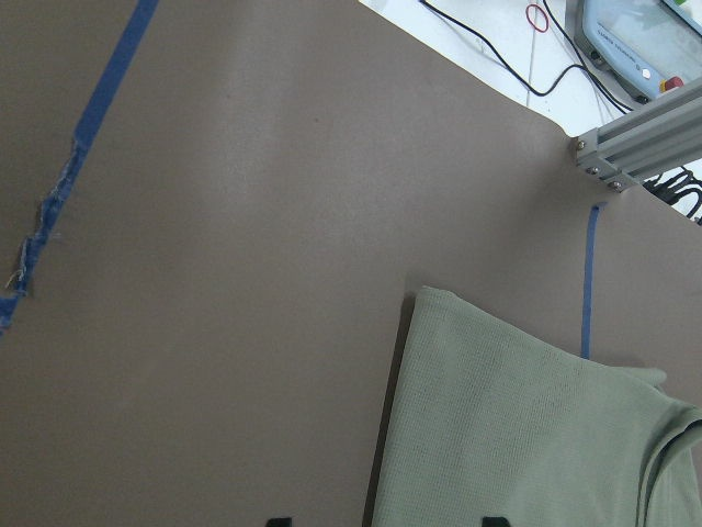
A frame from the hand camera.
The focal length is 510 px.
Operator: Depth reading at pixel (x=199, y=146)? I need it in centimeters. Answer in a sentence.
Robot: The depth of pixel (x=199, y=146) is 30.2 centimetres.
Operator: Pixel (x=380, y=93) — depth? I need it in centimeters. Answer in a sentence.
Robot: From where the picture was taken, pixel (x=380, y=93) is about 38.0 centimetres away.
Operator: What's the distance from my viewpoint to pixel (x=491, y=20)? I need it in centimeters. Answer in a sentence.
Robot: Relative to the camera, pixel (x=491, y=20) sits at a depth of 64.2 centimetres.
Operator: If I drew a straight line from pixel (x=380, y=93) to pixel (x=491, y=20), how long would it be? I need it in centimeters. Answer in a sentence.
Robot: The distance of pixel (x=380, y=93) from pixel (x=491, y=20) is about 35.4 centimetres.
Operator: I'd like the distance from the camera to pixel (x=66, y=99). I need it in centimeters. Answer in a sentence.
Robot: The range from the camera to pixel (x=66, y=99) is 27.2 centimetres.
